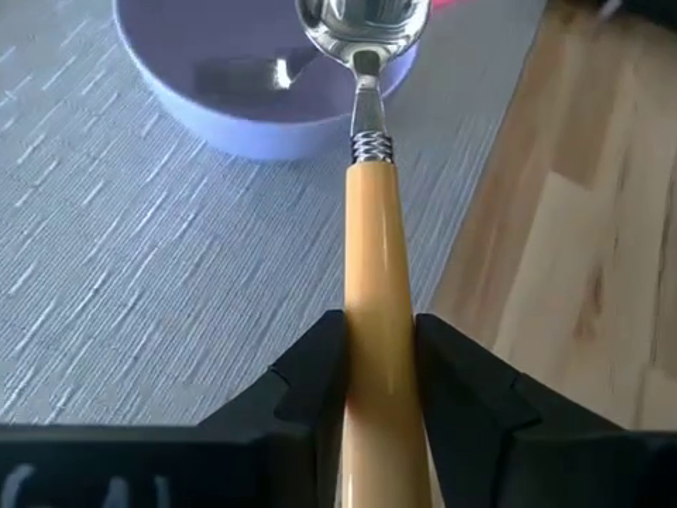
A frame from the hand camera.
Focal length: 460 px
How much further away from here is pixel 505,281 than pixel 196,337 in centimetres? Answer in JSON. -> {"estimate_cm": 3.8}
Quick sanity check: the spoon located at 371,212 more than 6.1 cm out from the camera? Answer in JSON. -> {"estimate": true}
Which one's further back, pixel 147,424 or pixel 423,354? Answer in JSON. -> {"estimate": "pixel 147,424"}
As seen in the photo, which lies farther from the camera: pixel 505,419 or pixel 33,304? Answer in JSON. -> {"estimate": "pixel 33,304"}
Report the depth value at pixel 556,369. (Unit: centimetres) Answer in JSON. -> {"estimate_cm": 25.3}
How far from pixel 33,304 is the spoon located at 371,212 in centimetres? Answer in JSON. -> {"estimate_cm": 20.1}
